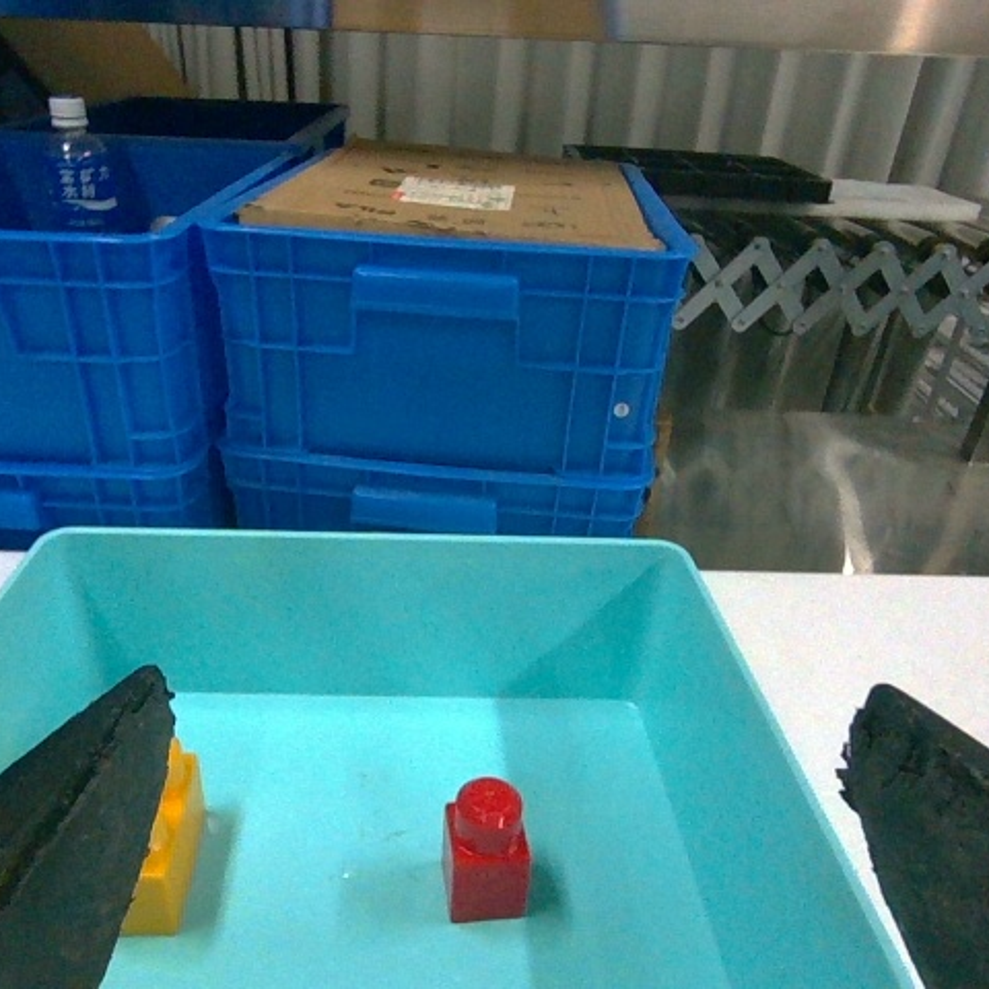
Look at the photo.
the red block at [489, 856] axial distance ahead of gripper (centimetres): 13.1
